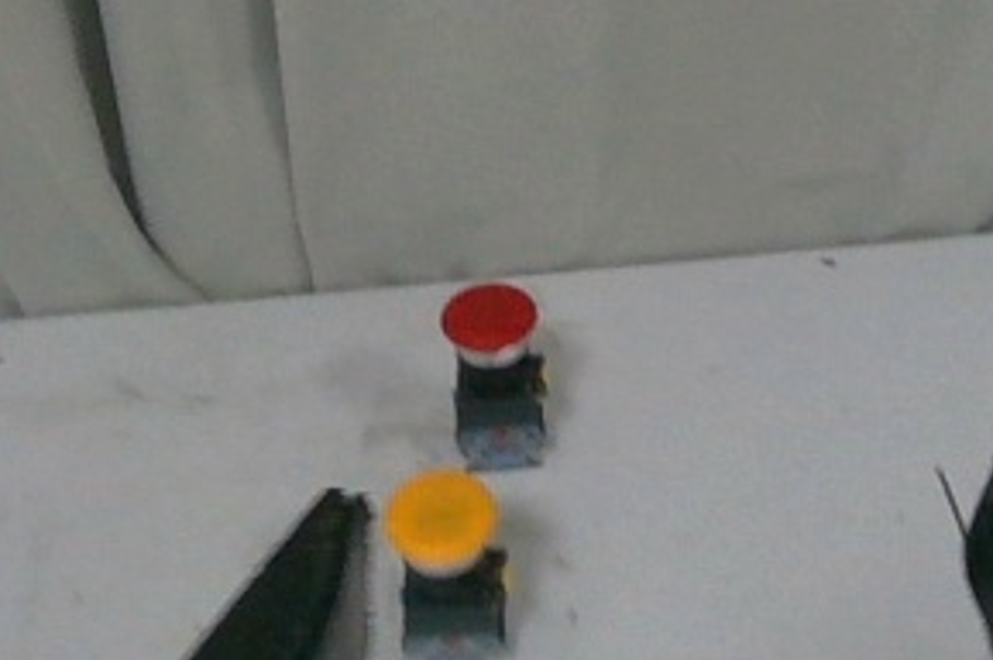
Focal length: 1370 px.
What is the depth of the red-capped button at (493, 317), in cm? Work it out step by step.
Real size ≈ 3.4 cm
Opposite edges: (446, 330), (533, 308)
Apparent size = √((533 − 446)² + (330 − 308)²) = 90 px
Distance from the camera = focal length × real size / apparent size = 1370 × 3.4 / 90 = 51.8 cm
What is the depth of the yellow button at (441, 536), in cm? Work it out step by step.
Real size ≈ 3.5 cm
Opposite edges: (441, 472), (441, 575)
Apparent size = 575 − 472 = 103 px
Distance from the camera = focal length × real size / apparent size = 1370 × 3.5 / 103 = 46.6 cm
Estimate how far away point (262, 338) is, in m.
0.641
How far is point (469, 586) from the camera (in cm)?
47.0
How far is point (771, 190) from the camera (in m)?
0.621
